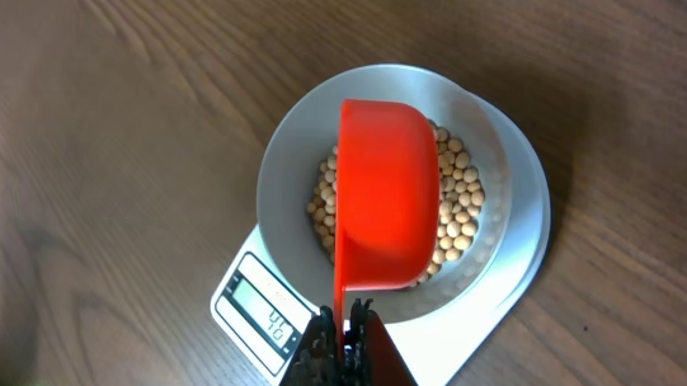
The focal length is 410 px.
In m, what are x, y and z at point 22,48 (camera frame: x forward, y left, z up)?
(0.444, 0.355, 0.159)

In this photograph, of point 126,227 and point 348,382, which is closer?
point 348,382

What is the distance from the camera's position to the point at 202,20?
1.147 feet

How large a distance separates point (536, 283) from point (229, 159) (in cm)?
23.1

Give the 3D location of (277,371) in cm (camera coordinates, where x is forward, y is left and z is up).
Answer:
(26.8, 4.4, -11.7)

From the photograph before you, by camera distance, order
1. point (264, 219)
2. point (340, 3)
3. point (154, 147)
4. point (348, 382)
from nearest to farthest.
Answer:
point (348, 382), point (264, 219), point (340, 3), point (154, 147)

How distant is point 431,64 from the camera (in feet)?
0.89

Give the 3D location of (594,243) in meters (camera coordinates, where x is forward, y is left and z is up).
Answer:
(0.225, -0.136, -0.027)

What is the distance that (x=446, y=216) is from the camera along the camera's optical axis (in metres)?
0.21

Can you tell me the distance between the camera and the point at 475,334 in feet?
0.72

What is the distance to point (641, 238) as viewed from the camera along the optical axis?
0.22 meters

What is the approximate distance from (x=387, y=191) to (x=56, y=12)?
1.623 feet

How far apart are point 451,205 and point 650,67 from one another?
136mm

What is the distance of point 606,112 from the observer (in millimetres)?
231

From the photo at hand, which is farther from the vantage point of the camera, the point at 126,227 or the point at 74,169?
the point at 74,169

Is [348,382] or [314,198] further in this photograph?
[314,198]

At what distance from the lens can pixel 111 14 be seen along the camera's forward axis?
395mm

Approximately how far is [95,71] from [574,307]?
1.450 feet

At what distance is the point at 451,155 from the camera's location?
0.21m

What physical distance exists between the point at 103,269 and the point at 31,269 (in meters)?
0.10

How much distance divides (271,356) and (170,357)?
0.345 ft

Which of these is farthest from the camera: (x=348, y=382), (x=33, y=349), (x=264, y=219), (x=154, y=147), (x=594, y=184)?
(x=33, y=349)

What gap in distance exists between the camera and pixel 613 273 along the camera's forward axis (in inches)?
8.68
